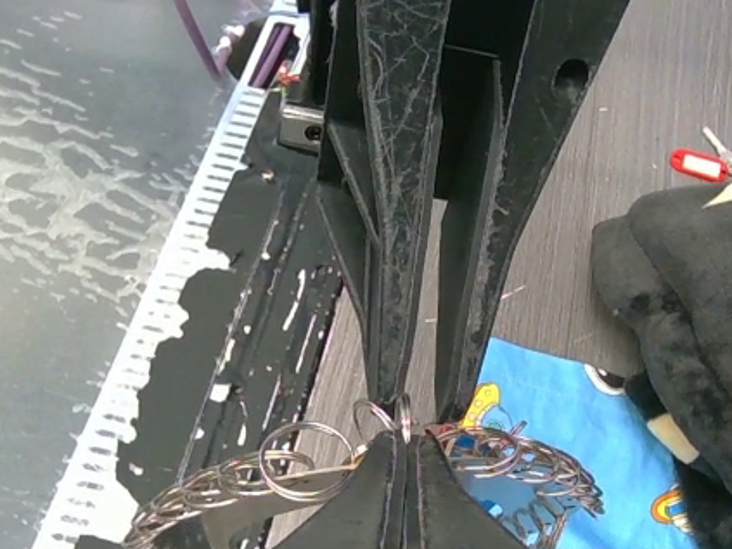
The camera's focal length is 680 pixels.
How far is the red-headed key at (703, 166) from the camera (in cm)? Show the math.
Physical size ≈ 5.0 cm
Edges: (670, 157), (728, 173)
Size in pixels = √((728 - 670)² + (173 - 157)²) = 60 px
Distance = focal length · physical size / size in pixels = 680 · 5.0 / 60 = 56.7 cm
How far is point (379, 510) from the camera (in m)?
0.099
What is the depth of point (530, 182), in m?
0.152
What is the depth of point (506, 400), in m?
0.454
